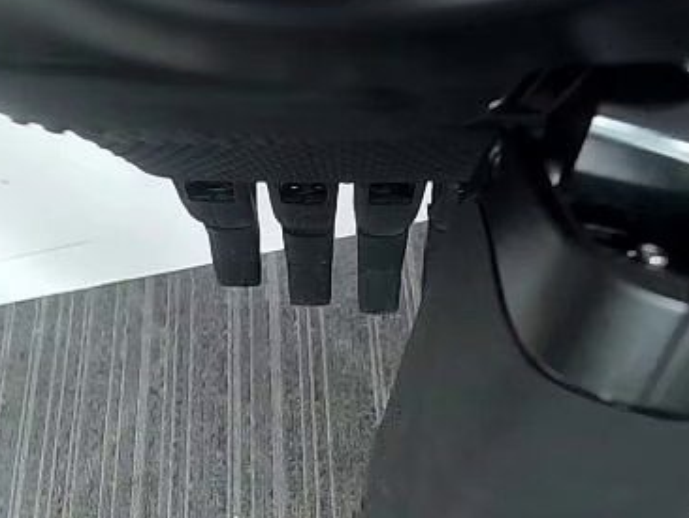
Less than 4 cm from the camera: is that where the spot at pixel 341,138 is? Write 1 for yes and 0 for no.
0

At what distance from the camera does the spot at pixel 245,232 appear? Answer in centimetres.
About 13.2 cm.

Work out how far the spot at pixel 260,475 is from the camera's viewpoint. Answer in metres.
Depth: 0.519 m.

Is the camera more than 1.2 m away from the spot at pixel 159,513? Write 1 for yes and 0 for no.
0

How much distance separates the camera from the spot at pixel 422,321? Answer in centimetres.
Approximately 7.7 cm.

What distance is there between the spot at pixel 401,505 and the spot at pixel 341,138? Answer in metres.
~0.051 m

